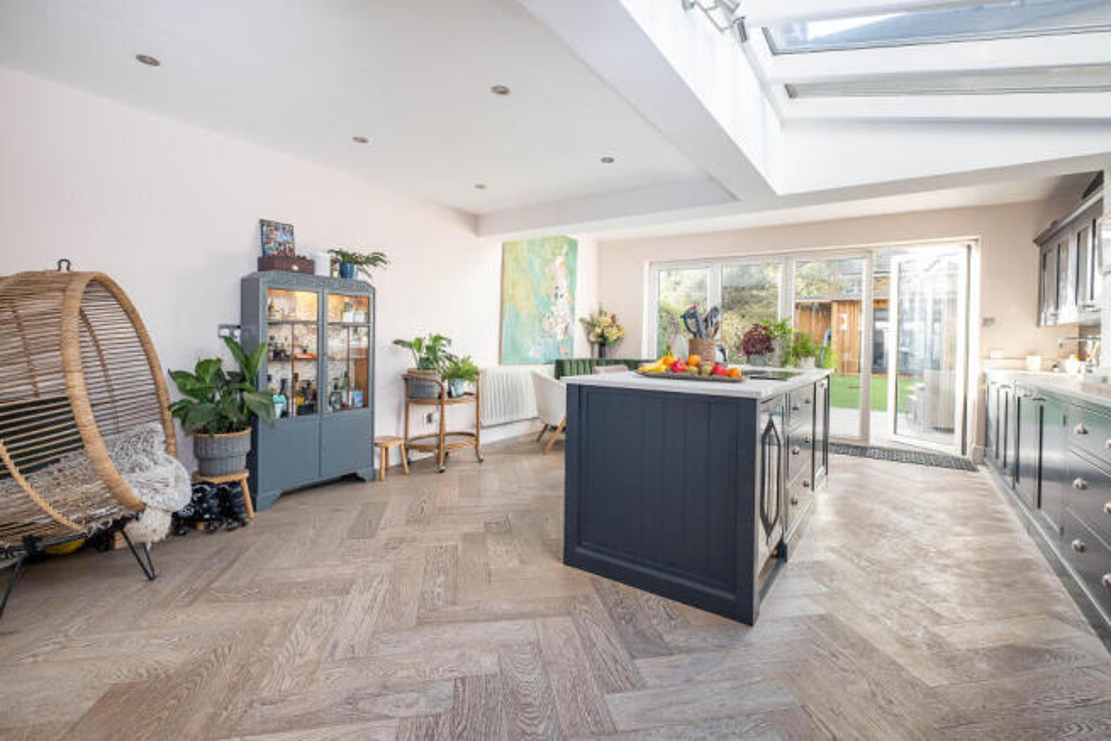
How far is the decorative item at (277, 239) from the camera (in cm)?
321.2
